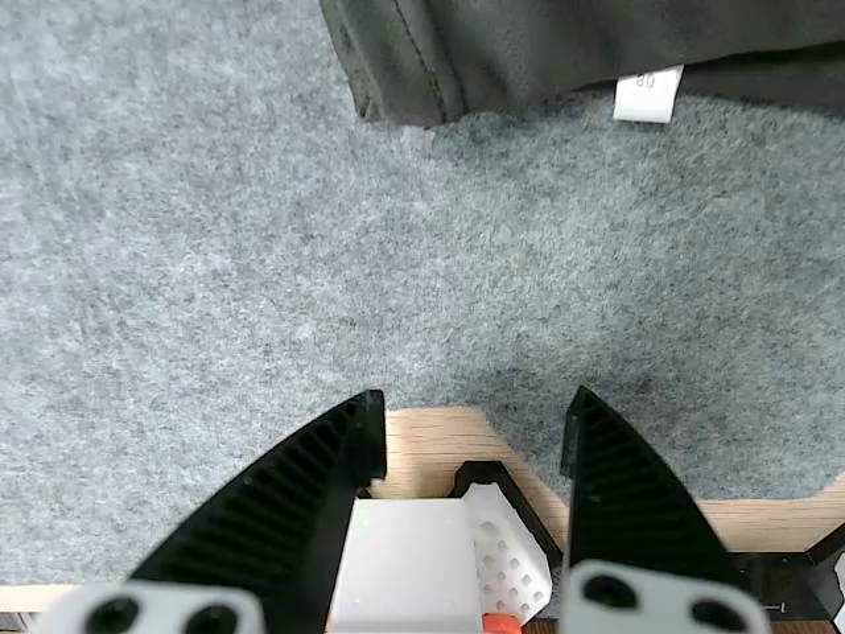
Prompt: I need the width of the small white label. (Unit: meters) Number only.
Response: 0.016

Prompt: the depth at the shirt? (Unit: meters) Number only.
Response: 0.148

